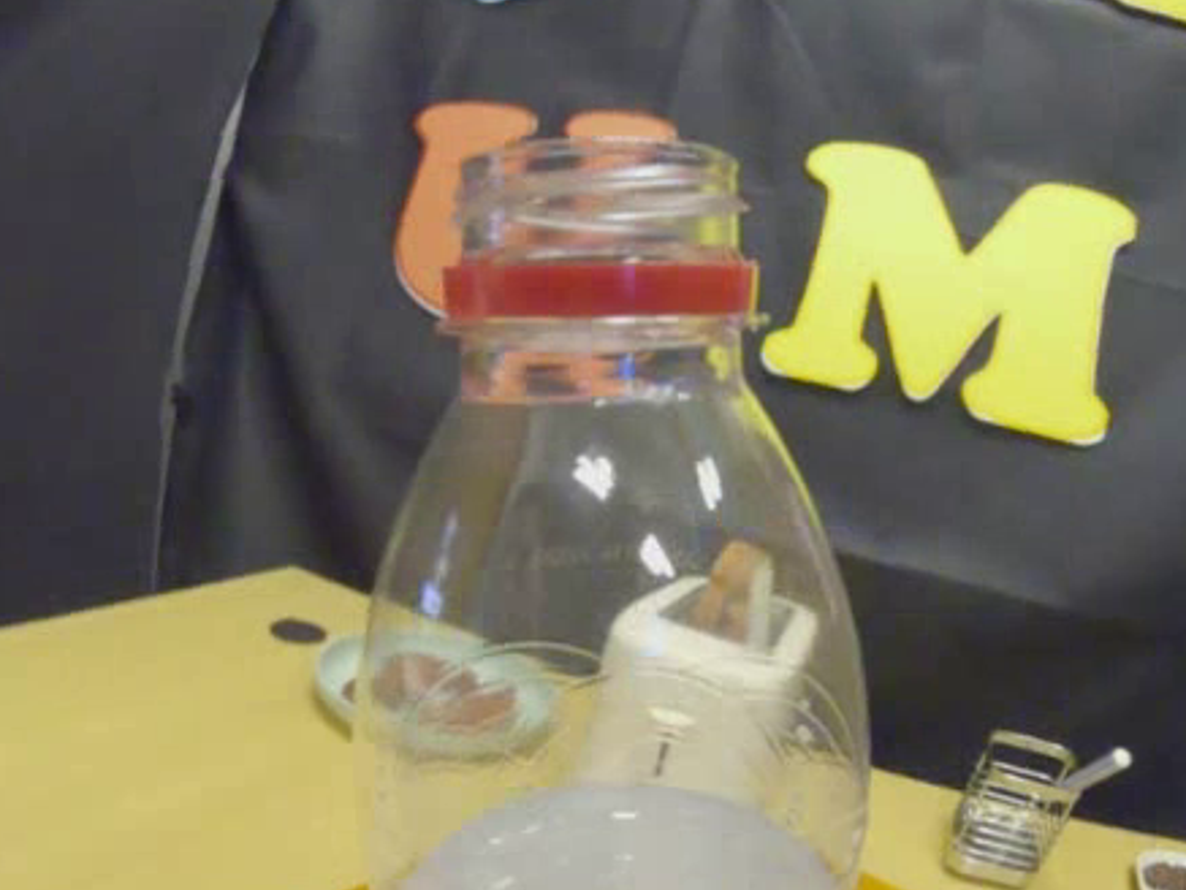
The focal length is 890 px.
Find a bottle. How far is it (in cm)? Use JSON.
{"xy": [609, 698], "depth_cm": 8.7}
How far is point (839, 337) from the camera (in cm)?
83.3
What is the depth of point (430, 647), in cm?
9.3
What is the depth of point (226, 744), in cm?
57.0
